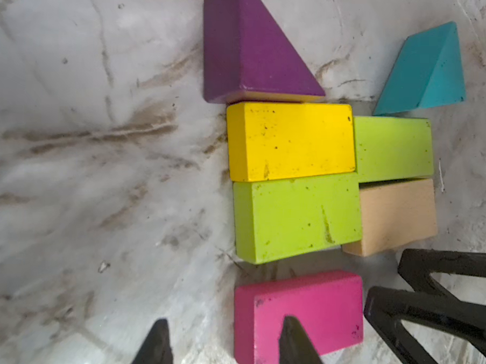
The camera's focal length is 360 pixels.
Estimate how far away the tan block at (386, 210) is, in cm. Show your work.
Physical size ≈ 3.0 cm
Edges: (383, 184), (392, 248)
Size in the image = √((392 - 383)² + (248 - 184)²) = 65 px
Distance from the camera = focal length · physical size / size in the image = 360 · 3.0 / 65 = 16.6 cm
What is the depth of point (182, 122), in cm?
14.5
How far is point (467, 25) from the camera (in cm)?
25.5
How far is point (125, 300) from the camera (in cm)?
13.0
